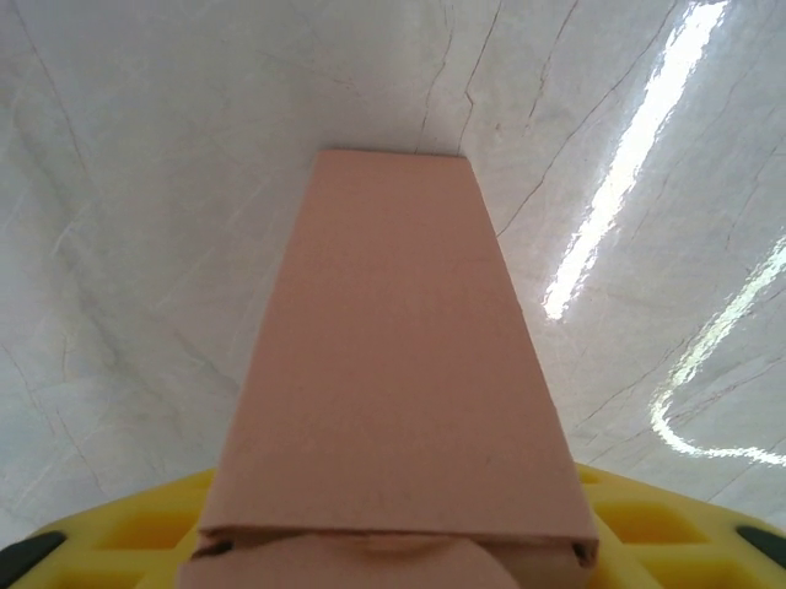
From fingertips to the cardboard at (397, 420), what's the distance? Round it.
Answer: Roughly 4 cm
